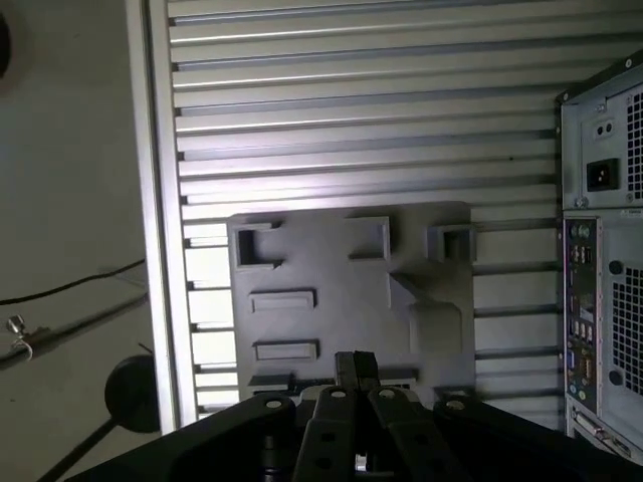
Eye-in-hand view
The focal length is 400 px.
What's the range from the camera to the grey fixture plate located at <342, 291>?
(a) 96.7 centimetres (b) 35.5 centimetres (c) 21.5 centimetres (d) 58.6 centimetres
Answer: (b) 35.5 centimetres
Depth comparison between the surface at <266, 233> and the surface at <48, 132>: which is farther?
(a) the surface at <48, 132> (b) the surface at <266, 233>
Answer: (a) the surface at <48, 132>
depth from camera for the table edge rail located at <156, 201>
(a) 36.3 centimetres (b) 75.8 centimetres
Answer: (a) 36.3 centimetres
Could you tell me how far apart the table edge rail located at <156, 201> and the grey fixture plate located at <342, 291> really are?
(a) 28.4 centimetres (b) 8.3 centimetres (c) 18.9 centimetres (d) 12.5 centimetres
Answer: (c) 18.9 centimetres
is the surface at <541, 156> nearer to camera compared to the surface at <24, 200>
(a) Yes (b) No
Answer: (a) Yes
